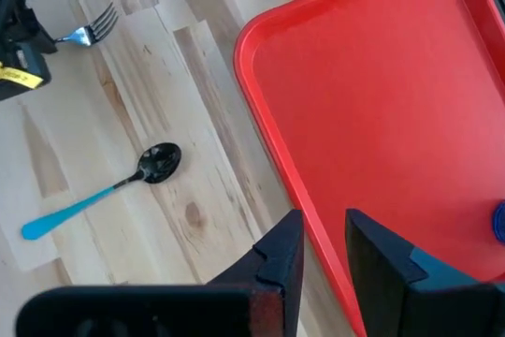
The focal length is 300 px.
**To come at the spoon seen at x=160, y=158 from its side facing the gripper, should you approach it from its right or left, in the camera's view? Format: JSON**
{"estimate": "right"}

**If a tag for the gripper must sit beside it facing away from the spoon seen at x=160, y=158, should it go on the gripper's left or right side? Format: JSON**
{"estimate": "right"}

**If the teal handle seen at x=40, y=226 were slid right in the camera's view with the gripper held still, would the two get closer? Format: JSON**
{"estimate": "yes"}

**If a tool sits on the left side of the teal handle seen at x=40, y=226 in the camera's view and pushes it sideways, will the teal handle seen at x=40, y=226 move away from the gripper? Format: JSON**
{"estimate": "no"}

